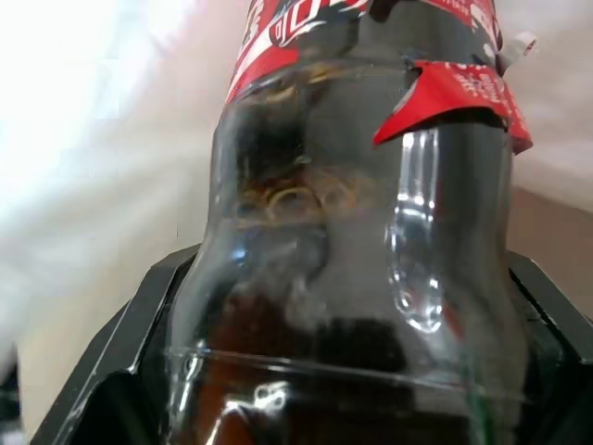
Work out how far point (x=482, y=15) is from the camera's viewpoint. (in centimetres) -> ~6.8 cm
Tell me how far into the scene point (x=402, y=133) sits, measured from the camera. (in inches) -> ~2.3 in
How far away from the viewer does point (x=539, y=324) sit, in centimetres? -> ~6.5 cm
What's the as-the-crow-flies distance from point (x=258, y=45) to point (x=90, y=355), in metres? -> ~0.064 m
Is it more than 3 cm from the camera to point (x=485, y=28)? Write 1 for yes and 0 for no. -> 1
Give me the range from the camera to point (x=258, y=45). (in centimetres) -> ~7.2 cm
